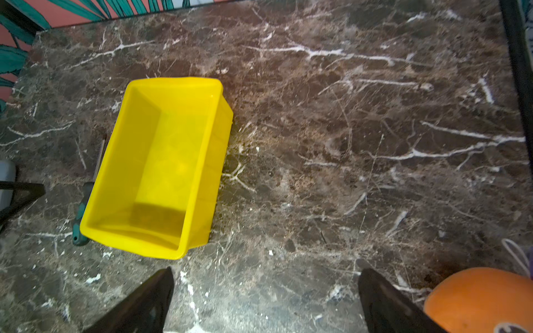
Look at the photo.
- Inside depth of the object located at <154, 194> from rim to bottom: 0.073 meters
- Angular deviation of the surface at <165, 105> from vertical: 8°
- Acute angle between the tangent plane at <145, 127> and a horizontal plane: 89°
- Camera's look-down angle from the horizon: 70°
